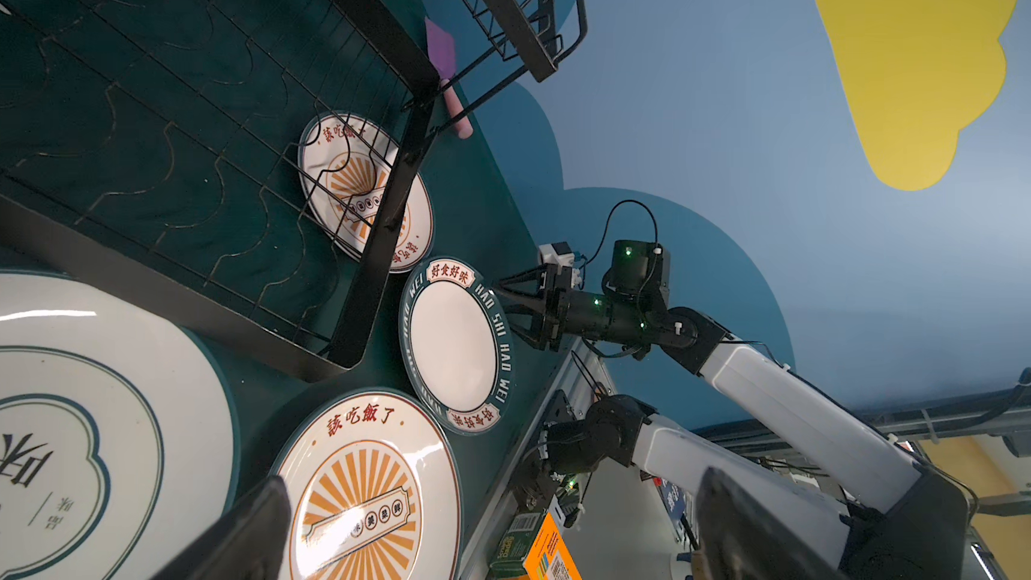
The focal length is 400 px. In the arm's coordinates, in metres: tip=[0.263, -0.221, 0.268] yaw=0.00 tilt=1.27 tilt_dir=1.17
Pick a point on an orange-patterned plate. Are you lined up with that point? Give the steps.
Orange-patterned plate: pixel (346, 146)
Where the gripper would land if lowered straight down: (138, 538)
Gap right in the picture ≈ 0.050 m
Gap up in the picture ≈ 0.334 m
Picture right, in the arm's axes = (cos(yaw), sin(yaw)) = (cos(0.00), sin(0.00)) = (1.000, 0.000)
Picture up, in the arm's axes = (-sin(yaw), cos(yaw)) = (0.000, 1.000)
Move = gap right · picture right + gap up · picture up = 0.050 · (1.000, 0.000) + 0.334 · (0.000, 1.000) = (0.050, 0.334) m
Goal = tip + move = (0.263, -0.221) + (0.050, 0.334) = (0.313, 0.113) m
Distance to move = √(0.050² + 0.334²) = 0.338 m
Lined up (within 0.02 m)? 0.338 ≥ 0.02, so no
